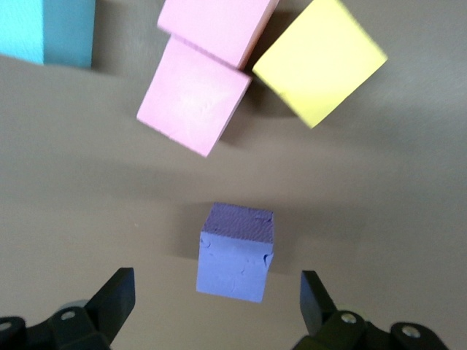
Taking the pebbly-skinned purple foam cube at (x=237, y=233) as reference, the light blue block at (x=42, y=32) appears on the left side in the photo.
Toward the pebbly-skinned purple foam cube at (x=237, y=233), the pink block at (x=195, y=92) must move in the image in this vertical direction: down.
Vertical direction in the photo, the light blue block at (x=42, y=32) to the pebbly-skinned purple foam cube at (x=237, y=233): down.
If the light blue block at (x=42, y=32) were picked up and set down at the pink block at (x=195, y=92), it would have traveled across the image to the right.
